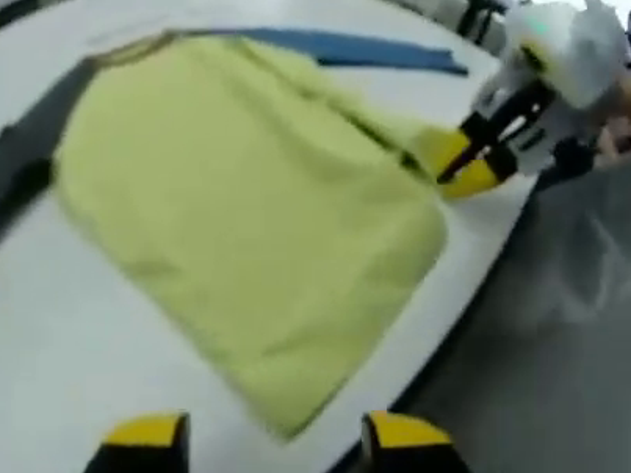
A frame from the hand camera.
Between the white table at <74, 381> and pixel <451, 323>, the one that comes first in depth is the white table at <74, 381>.
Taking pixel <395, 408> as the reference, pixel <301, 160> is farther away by nine centimetres.
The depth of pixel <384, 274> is twenty centimetres.
